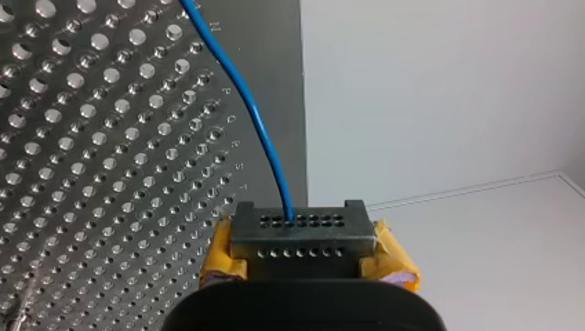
Could you estimate how far point <440, 313> is from the camera? Roughly is fine. Say it as you would aloud.
One thousand twenty-four millimetres.

Please report how much more distance separates the camera from point <536, 199> than from point <157, 35>. Roughly is fine. Say it as you would aloud.
One thousand eighty-three millimetres.

How far is point <174, 179> located from point <111, 280>? Roughly is fine. Say it as you would aloud.
One hundred seventeen millimetres.

Is point <193, 145> less than 120 millimetres away from where the picture was taken?
Nope.

